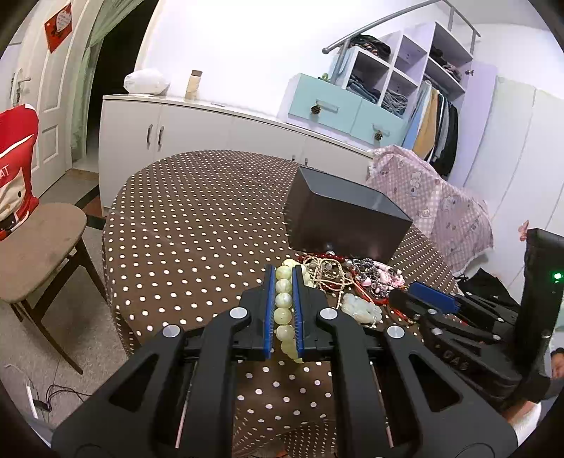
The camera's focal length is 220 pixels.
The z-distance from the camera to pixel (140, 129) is 861 mm.
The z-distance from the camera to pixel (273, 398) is 93 mm.
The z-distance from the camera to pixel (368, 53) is 900 mm.
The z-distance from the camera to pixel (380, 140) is 1148 mm.
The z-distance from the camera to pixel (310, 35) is 1080 mm.
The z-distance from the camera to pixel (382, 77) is 1013 mm.
